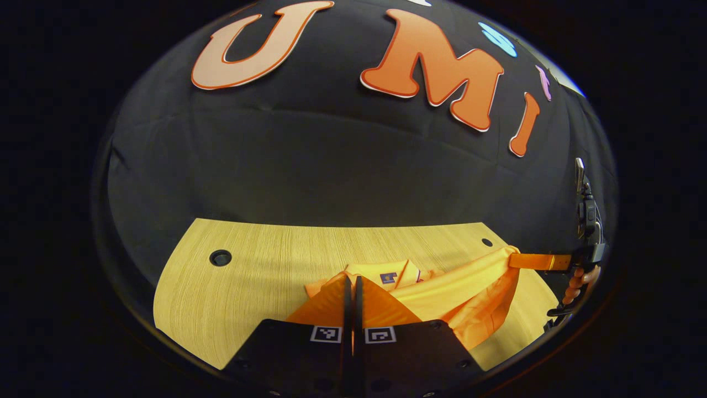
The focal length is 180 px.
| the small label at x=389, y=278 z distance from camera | 13.5 inches |
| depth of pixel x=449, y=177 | 16.9 inches |
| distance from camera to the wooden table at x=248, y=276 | 11.1 inches |
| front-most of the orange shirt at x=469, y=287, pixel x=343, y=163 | the orange shirt at x=469, y=287 |
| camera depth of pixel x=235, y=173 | 13.1 inches |
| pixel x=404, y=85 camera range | 10.1 inches |
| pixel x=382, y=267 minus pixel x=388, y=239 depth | -4.3 inches |
